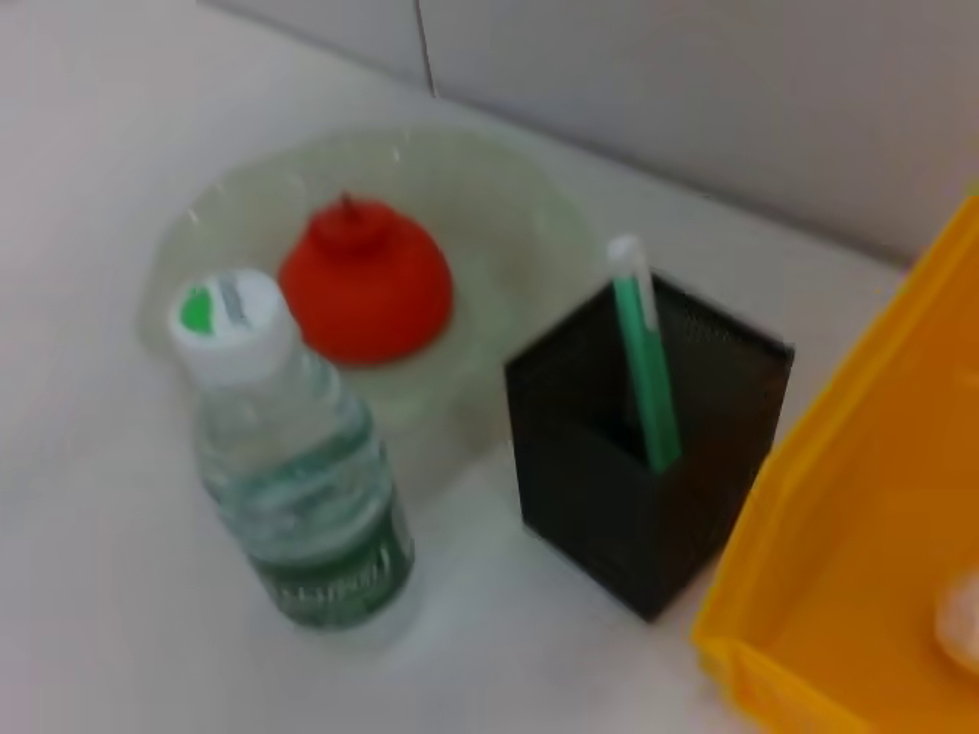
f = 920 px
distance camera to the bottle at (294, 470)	287 mm.
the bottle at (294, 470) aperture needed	55 mm.
